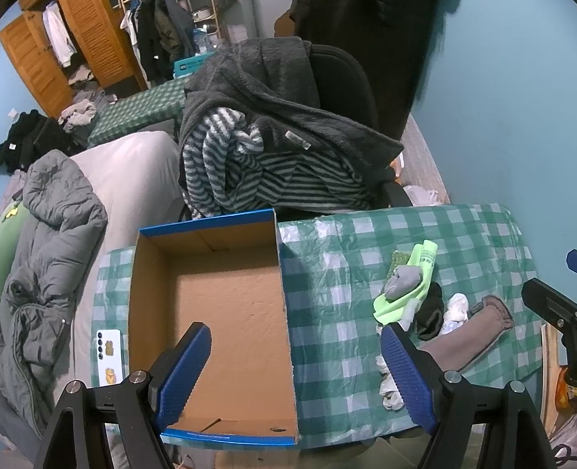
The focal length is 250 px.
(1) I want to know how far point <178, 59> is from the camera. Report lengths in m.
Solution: Around 1.482 m
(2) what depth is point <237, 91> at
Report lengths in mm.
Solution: Around 457 mm
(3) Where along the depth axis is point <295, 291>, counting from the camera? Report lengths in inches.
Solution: Around 15.8 in
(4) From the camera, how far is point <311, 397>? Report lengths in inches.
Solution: Around 12.7 in
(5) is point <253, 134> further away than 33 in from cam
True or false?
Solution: False
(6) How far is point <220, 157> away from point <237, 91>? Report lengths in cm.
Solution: Around 14.6 cm
